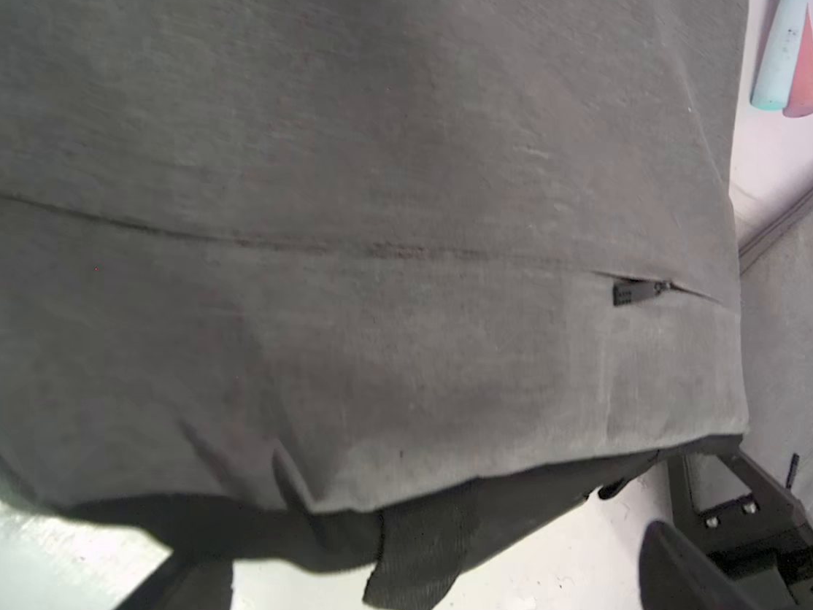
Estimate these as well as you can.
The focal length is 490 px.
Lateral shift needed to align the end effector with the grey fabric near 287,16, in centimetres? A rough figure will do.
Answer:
4 to the left
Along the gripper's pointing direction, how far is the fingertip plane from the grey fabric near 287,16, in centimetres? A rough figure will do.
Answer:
8
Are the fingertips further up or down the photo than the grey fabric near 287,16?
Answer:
down
